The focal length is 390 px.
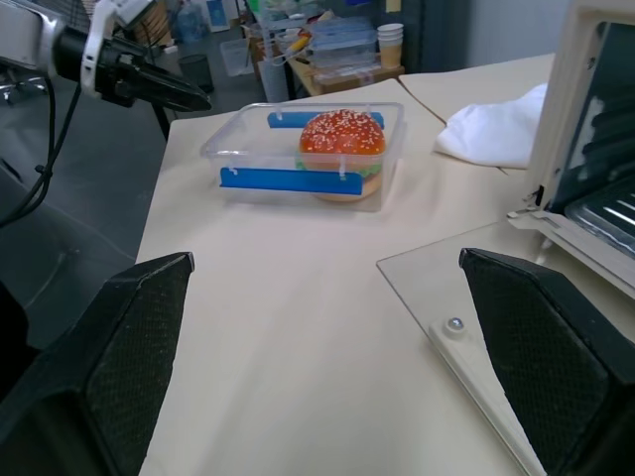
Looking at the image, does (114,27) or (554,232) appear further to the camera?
(114,27)

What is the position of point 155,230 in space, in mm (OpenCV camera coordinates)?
(-164, -5, 416)

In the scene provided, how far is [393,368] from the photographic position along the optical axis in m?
0.251

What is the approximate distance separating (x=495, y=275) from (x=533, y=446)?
0.034 meters

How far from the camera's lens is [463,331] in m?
0.253

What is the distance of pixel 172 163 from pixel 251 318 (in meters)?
0.313

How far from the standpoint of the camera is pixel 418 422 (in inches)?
8.75

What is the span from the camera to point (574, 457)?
0.205 feet

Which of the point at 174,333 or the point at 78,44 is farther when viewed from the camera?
the point at 78,44

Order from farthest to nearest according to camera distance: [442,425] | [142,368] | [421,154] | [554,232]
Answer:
1. [421,154]
2. [554,232]
3. [442,425]
4. [142,368]

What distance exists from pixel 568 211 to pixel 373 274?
0.510ft

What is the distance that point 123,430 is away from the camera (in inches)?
2.45

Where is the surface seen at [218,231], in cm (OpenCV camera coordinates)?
(-9.3, -0.4, 39.9)

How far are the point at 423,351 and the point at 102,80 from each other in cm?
35.7

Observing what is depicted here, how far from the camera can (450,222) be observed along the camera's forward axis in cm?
36.1

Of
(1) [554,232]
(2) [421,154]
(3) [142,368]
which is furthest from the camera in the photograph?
(2) [421,154]

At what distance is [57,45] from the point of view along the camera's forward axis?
0.351 meters

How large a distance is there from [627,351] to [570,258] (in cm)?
29.2

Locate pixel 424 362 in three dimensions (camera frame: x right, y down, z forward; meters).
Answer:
(0.073, 0.081, 0.250)

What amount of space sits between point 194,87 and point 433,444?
0.341m

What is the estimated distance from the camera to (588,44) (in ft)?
0.782

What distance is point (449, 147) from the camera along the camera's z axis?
0.444 meters

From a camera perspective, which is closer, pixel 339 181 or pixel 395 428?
pixel 395 428
